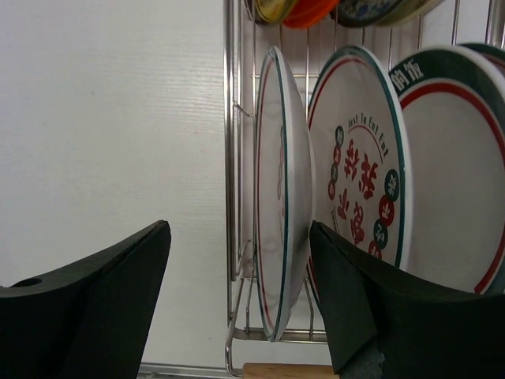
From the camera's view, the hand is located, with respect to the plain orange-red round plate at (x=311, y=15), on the left.
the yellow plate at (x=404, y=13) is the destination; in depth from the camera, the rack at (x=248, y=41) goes closer
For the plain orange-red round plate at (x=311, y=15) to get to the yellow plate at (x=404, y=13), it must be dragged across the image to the right.
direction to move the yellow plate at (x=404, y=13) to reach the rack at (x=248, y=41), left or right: left
